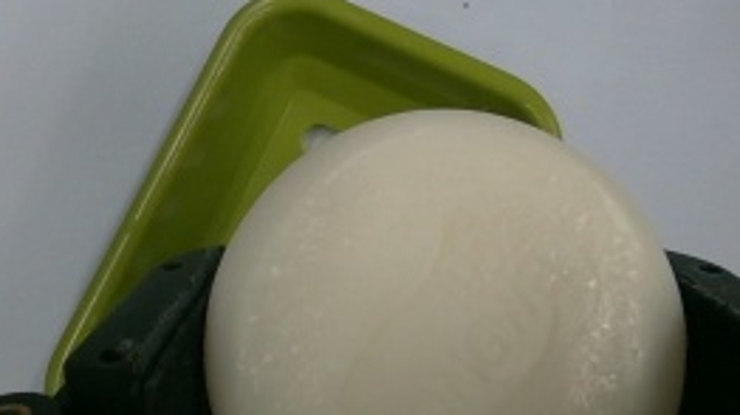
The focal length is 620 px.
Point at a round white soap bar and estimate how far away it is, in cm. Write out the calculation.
Pixel: (447, 343)
Edges: (207, 347), (682, 347)
Span in the image = 682 − 207 = 475 px
Real span ≈ 6.0 cm
Depth = focal length × real span / span in the image = 620 × 6.0 / 475 = 7.8 cm
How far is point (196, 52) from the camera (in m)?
0.20
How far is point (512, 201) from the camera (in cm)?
7.7
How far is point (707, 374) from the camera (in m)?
0.08
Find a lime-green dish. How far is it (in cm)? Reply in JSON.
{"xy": [317, 66], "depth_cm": 17.9}
